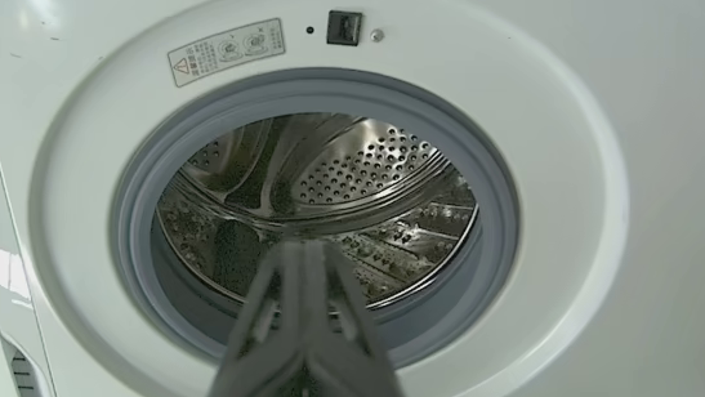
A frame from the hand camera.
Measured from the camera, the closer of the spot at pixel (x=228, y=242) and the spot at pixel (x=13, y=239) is the spot at pixel (x=13, y=239).
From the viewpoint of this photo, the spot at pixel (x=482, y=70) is 0.450 m away.
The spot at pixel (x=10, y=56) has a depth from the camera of 0.397 m.
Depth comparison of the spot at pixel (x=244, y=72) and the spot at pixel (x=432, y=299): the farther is the spot at pixel (x=432, y=299).
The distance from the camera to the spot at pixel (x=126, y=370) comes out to 0.604 m.
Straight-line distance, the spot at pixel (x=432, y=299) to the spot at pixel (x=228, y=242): 0.350 m.
